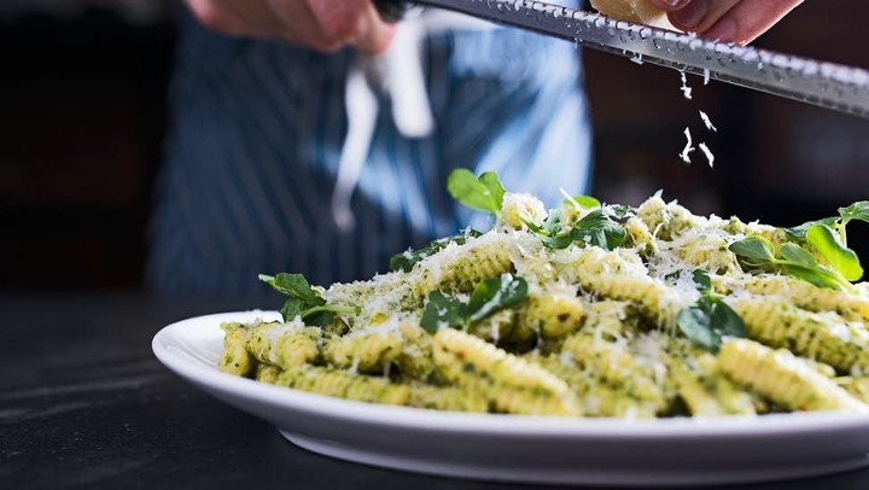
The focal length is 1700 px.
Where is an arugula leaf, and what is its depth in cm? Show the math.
Location: (788, 262)
Edges: (730, 244), (850, 283)
Apparent size = √((850 − 730)² + (283 − 244)²) = 126 px
True size ≈ 4.6 cm
Depth = focal length × true size ÷ apparent size = 1700 × 4.6 ÷ 126 = 62.1 cm
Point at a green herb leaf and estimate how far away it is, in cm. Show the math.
Location: (476, 305)
Edges: (420, 321), (526, 285)
Apparent size = √((526 − 420)² + (321 − 285)²) = 112 px
True size ≈ 3.8 cm
Depth = focal length × true size ÷ apparent size = 1700 × 3.8 ÷ 112 = 57.7 cm
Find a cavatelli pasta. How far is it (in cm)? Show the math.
Location: (783, 378)
Edges: (719, 351), (865, 410)
Apparent size = √((865 − 719)² + (410 − 351)²) = 157 px
True size ≈ 5.0 cm
Depth = focal length × true size ÷ apparent size = 1700 × 5.0 ÷ 157 = 54.1 cm
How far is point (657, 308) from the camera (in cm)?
57.5
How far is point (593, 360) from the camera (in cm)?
54.8
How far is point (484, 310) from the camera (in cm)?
57.3
